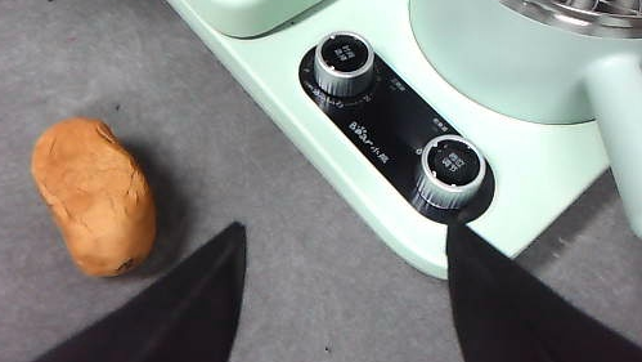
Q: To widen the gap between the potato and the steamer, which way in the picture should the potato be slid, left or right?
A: Left
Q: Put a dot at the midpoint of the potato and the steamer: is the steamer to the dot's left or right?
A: Right
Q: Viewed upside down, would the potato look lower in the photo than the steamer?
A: No
